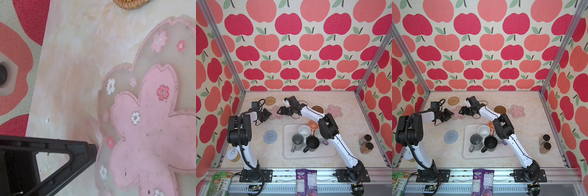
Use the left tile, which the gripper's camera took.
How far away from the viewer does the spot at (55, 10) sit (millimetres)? 348
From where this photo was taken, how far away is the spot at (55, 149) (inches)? 6.5
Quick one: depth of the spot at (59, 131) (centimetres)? 27.0
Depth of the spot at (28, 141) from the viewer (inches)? 6.3
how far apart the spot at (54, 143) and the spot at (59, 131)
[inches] 4.2
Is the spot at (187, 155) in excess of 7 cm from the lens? yes
